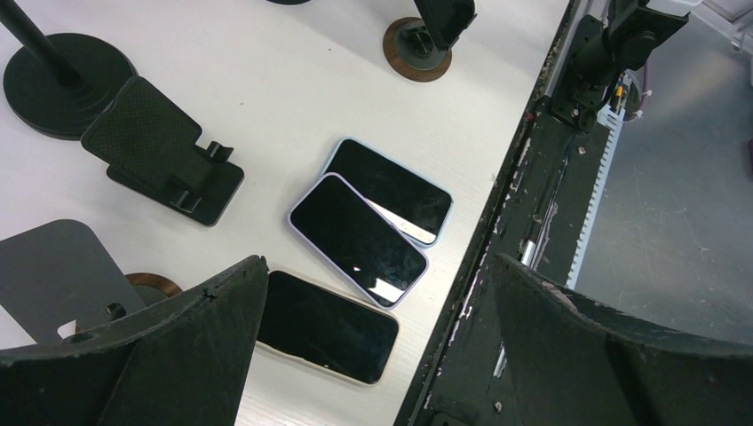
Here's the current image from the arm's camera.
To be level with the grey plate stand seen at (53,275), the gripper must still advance 5.2 centimeters.
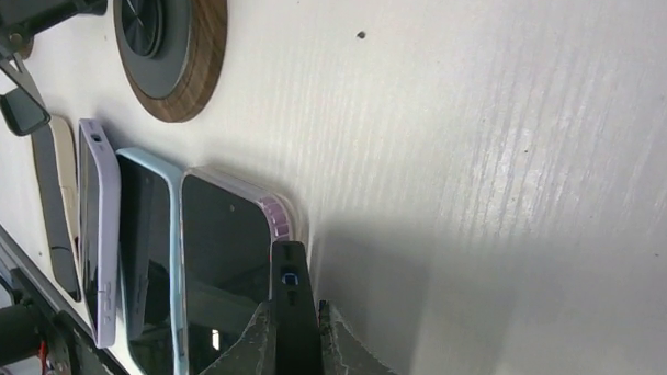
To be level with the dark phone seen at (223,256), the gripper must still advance 5.4 centimeters.
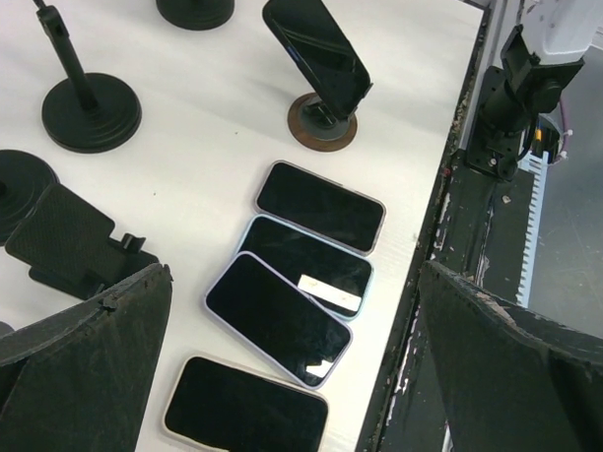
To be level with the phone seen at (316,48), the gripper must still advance 35.1 centimeters.
